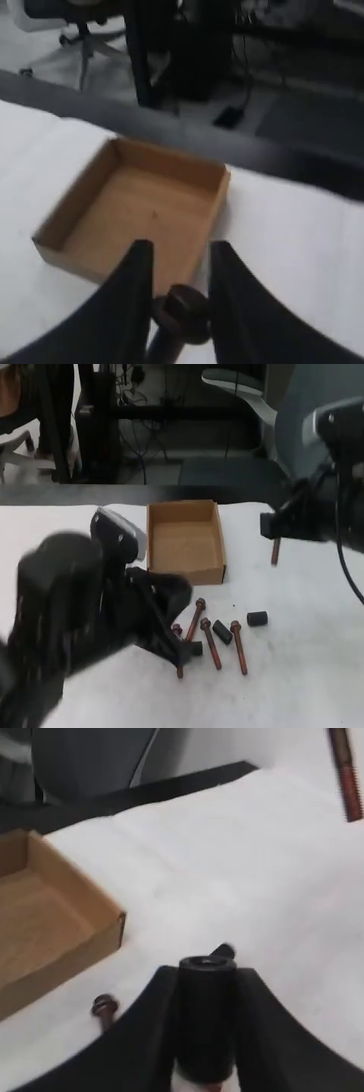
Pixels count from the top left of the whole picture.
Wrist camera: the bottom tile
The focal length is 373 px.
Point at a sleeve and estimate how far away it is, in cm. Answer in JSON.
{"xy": [205, 1019], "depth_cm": 10.3}
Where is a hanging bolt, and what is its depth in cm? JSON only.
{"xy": [346, 781], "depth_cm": 18.2}
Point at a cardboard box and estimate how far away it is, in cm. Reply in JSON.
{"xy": [58, 964], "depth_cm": 28.3}
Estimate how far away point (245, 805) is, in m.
0.611
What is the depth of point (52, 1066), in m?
0.253
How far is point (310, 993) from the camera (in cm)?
33.7
